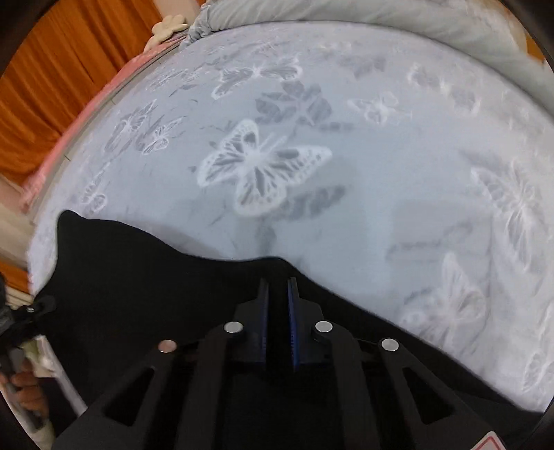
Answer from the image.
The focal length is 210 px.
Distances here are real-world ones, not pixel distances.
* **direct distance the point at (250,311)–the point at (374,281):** 3 in.
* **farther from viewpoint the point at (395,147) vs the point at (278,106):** The point at (278,106).
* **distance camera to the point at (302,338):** 3 in.
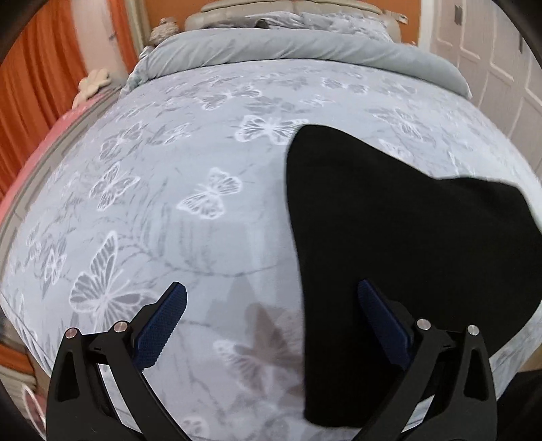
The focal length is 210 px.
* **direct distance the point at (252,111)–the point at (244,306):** 13 in.
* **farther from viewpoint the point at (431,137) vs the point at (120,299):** The point at (431,137).
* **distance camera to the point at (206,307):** 6 in.
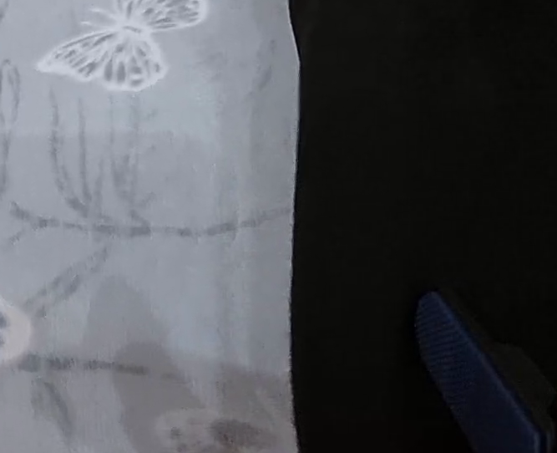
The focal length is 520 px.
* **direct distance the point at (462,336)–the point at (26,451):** 5 in.
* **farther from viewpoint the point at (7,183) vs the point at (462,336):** The point at (7,183).
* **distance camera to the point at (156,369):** 6 in.
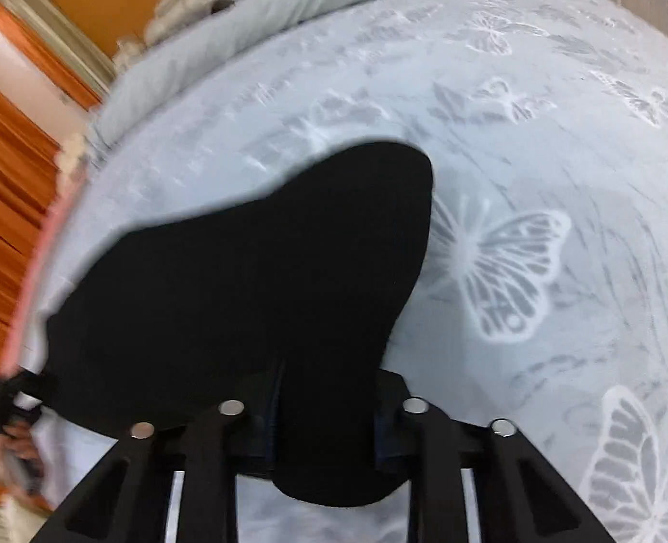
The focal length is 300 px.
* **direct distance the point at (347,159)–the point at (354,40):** 12 in.
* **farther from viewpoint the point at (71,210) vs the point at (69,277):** The point at (71,210).
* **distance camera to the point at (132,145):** 27 in.
